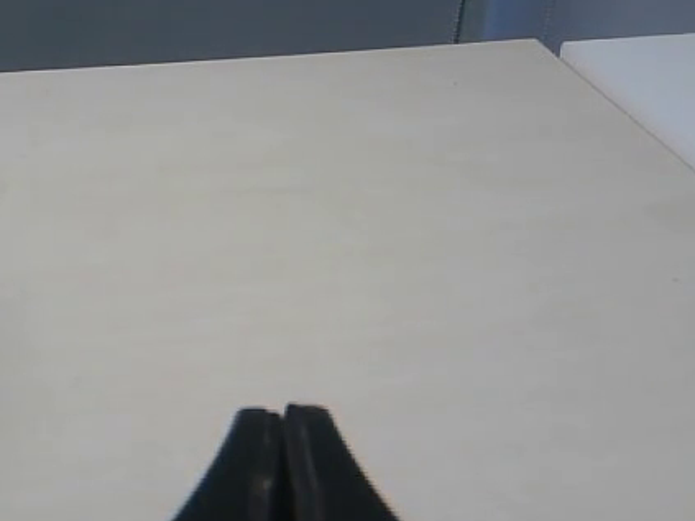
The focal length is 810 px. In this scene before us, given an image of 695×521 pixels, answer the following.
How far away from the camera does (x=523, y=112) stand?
0.597 meters

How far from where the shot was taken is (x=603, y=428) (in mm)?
357

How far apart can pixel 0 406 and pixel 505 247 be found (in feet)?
0.898

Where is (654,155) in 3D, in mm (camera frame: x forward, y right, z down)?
(554, 202, -70)

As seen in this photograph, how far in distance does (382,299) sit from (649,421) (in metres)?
0.133

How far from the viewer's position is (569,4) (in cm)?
85.4

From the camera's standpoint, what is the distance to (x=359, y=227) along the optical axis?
468 mm

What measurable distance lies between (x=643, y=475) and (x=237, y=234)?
0.239 m

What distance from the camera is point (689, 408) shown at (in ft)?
1.213

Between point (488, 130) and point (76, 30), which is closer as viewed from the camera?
point (488, 130)

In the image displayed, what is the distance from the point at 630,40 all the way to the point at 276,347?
48.4cm

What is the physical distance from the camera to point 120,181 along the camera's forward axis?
0.495 metres

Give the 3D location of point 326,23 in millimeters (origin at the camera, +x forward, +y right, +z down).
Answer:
(820, -22, -240)

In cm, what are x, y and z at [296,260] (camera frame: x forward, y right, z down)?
(43.9, -2.8, 0.0)

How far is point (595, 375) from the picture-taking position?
0.382 m

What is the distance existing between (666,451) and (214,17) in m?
0.596

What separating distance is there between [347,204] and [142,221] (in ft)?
0.400

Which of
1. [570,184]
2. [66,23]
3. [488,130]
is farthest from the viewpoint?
[66,23]

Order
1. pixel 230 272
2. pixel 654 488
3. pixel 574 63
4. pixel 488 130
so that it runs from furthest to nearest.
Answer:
pixel 574 63 > pixel 488 130 > pixel 230 272 > pixel 654 488

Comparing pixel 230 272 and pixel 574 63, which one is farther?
pixel 574 63

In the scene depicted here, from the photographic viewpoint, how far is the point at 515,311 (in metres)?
0.416

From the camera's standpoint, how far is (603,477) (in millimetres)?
336

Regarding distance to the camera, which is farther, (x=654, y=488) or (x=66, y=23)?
(x=66, y=23)
